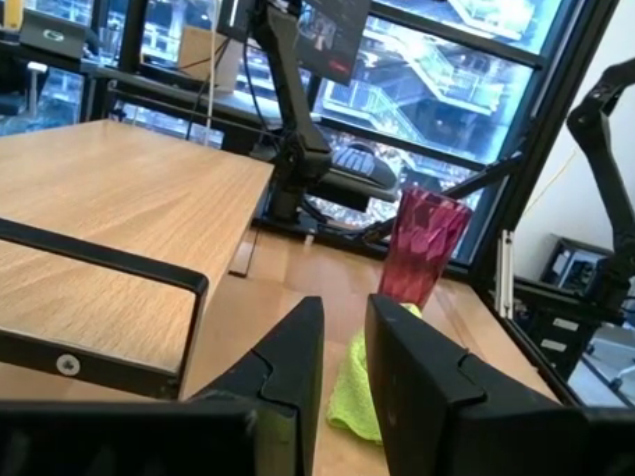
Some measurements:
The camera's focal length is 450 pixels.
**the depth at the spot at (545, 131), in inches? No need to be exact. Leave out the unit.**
29

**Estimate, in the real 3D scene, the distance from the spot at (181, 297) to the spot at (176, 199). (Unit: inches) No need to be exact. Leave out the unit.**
5

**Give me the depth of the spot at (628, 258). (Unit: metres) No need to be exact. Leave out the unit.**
0.81

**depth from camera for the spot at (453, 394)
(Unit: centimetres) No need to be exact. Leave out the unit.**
6

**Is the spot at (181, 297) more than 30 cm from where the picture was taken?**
no

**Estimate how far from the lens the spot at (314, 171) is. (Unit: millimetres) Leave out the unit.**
718

